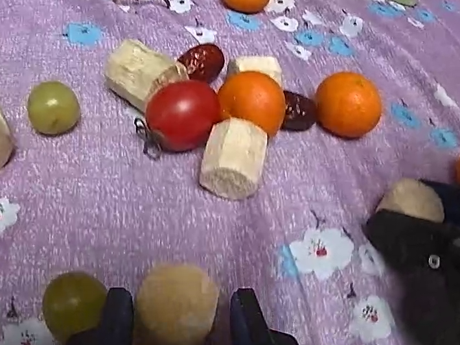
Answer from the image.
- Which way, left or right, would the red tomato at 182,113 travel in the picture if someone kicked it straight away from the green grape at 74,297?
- right
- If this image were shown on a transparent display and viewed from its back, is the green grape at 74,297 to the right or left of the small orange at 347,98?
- right
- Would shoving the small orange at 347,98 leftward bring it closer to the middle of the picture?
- yes
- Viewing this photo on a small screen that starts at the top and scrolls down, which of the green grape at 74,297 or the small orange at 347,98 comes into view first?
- the small orange
